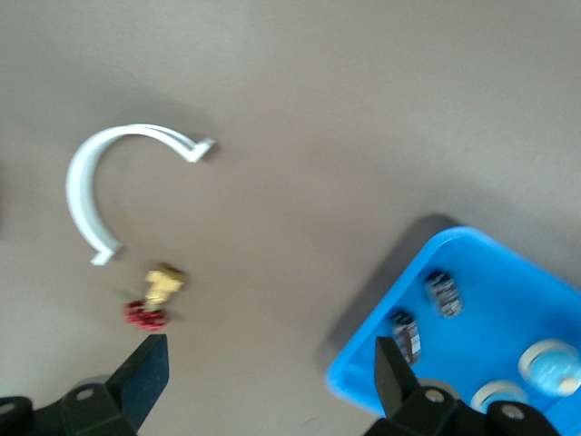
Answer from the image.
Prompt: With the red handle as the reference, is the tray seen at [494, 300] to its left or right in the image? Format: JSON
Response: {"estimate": "right"}

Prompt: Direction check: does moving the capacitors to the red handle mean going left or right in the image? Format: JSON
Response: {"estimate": "left"}

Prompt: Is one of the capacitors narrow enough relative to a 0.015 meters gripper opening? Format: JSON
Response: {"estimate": false}

